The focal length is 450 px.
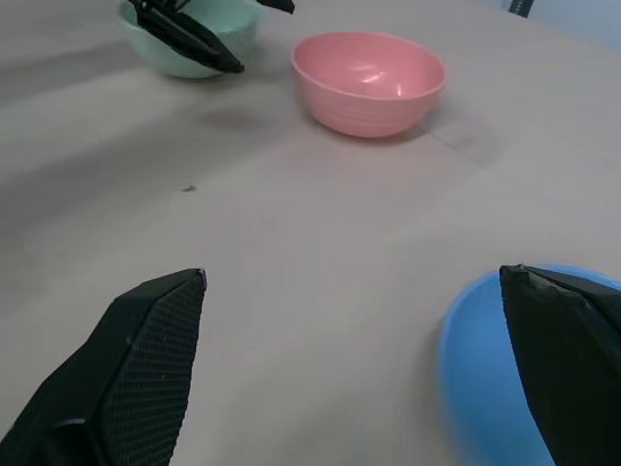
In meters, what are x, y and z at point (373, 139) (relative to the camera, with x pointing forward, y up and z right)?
(0.394, 0.081, 0.055)

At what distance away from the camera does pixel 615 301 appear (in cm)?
7.1

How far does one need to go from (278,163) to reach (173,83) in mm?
152

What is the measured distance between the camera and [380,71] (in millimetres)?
436

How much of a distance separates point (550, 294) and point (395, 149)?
0.319 m

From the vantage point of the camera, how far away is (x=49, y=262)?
0.272 m

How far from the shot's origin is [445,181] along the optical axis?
1.188ft

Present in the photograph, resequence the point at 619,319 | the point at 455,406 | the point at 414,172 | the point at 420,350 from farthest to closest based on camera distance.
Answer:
the point at 414,172
the point at 420,350
the point at 455,406
the point at 619,319

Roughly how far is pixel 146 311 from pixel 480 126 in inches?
16.35

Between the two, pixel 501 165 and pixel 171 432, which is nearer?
pixel 171 432

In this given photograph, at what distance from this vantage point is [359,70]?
43.1cm

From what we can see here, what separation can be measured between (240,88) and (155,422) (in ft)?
1.297

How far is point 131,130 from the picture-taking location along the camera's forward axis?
36.9cm

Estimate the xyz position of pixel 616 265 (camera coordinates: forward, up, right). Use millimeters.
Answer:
(315, -23, 216)

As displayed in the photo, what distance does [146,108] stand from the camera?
39.1 cm

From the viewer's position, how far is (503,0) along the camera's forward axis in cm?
82.9

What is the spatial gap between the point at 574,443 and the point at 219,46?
0.352 metres

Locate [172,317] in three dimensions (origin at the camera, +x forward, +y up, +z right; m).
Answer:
(0.081, -0.015, -0.025)

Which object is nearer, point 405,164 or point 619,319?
point 619,319

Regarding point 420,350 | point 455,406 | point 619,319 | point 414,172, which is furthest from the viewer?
point 414,172

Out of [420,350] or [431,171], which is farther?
[431,171]

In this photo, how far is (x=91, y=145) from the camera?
352mm

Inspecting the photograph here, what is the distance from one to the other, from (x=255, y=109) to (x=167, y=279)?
0.338m
